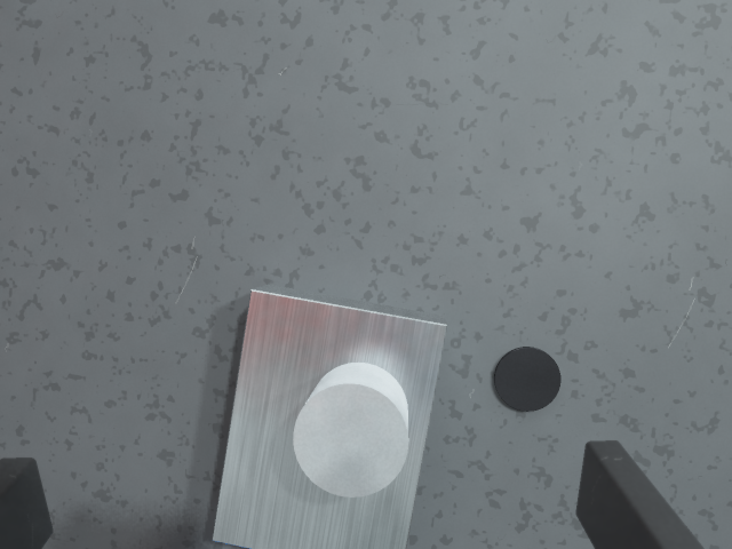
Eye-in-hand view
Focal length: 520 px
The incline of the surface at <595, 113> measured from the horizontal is 0°.
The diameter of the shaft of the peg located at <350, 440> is 35 millimeters.
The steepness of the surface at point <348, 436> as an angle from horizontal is 0°.
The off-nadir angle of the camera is 5°.
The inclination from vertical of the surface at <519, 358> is 90°.
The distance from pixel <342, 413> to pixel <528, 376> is 84 millimeters.
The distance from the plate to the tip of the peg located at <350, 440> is 28 millimeters.
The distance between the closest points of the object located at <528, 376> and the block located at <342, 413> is 24 millimeters.
